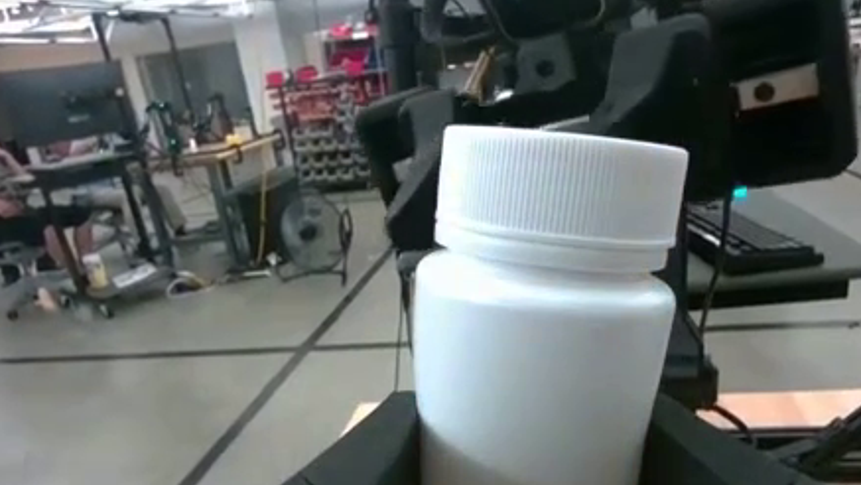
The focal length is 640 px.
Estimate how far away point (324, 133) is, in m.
5.03
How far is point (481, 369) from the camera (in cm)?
8.4
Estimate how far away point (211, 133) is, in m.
4.92
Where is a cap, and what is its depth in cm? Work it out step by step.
Position in the image: (556, 198)
Edges: (441, 186), (678, 213)
Size in the image = √((678 − 441)² + (213 − 186)²) = 239 px
Real size ≈ 3.2 cm
Depth = focal length × real size ÷ size in the image = 640 × 3.2 ÷ 239 = 8.6 cm
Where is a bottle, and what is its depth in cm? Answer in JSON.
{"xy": [544, 304], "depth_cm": 7.9}
